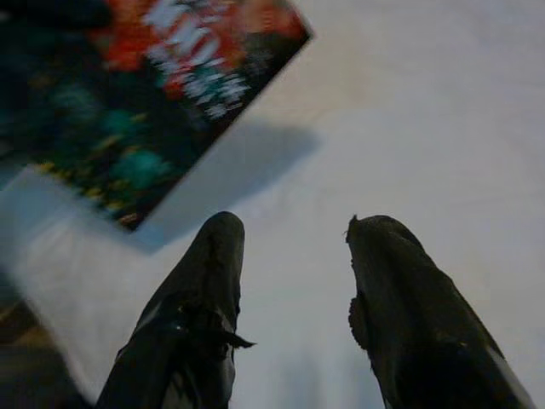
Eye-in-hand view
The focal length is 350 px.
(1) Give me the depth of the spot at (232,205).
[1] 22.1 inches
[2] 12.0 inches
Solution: [2] 12.0 inches
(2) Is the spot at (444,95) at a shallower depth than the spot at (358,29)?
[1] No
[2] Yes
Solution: [2] Yes
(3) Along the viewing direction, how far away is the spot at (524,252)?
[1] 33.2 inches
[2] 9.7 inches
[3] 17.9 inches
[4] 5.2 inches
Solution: [2] 9.7 inches
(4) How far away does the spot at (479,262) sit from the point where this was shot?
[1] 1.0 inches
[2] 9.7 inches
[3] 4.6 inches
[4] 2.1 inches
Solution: [2] 9.7 inches
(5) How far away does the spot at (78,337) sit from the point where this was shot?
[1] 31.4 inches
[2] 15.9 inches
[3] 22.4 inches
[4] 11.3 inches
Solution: [4] 11.3 inches
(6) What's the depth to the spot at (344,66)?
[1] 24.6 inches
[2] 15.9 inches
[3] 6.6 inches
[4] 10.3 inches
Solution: [2] 15.9 inches
